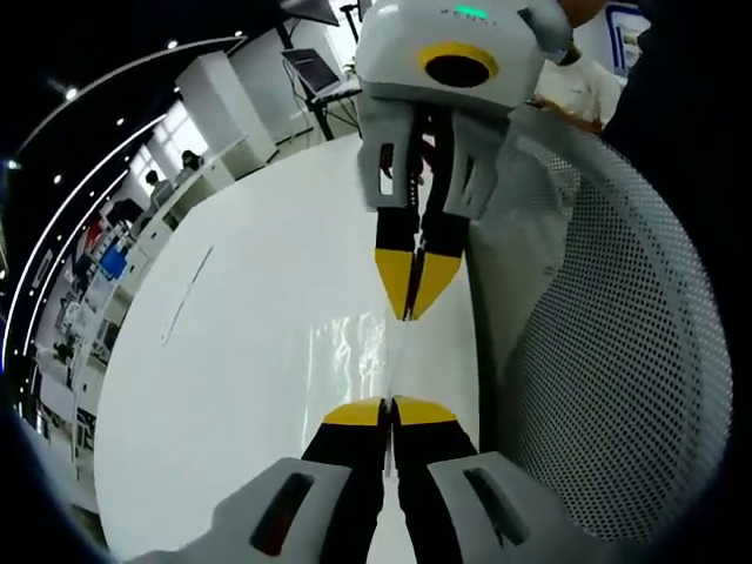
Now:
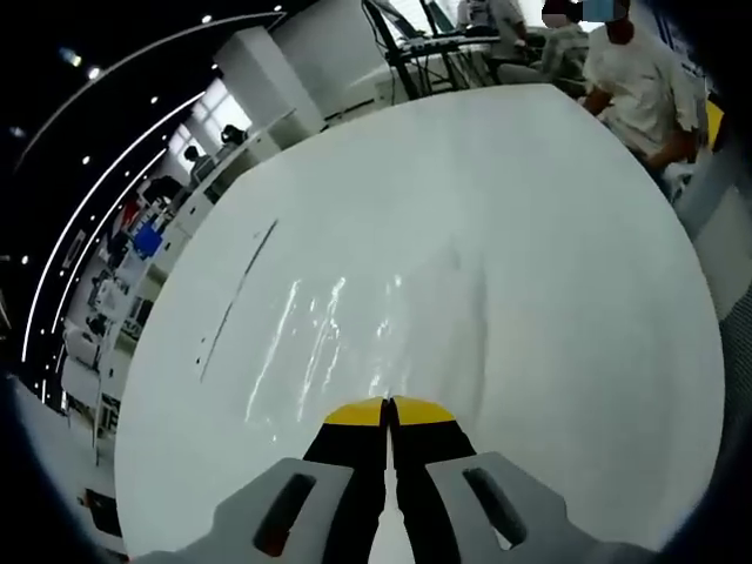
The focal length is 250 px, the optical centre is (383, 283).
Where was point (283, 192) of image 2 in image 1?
[219, 230]
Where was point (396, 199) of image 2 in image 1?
[281, 241]
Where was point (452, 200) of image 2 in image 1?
[311, 241]
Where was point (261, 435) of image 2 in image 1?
[194, 400]
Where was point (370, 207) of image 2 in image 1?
[266, 247]
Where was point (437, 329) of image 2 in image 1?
[282, 323]
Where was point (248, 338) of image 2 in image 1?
[189, 340]
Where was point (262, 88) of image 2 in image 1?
[219, 114]
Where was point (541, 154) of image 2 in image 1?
hidden
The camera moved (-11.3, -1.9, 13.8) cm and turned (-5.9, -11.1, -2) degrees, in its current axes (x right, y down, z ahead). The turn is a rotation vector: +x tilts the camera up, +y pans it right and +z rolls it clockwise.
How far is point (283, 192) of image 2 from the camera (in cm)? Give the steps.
Same point in image 1: (219, 230)
Lens distortion: too large to triangulate
Estimated depth ≈ 51.6 cm
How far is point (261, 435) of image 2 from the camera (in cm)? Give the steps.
Same point in image 1: (194, 400)
Lens distortion: too large to triangulate
Estimated depth ≈ 20.5 cm
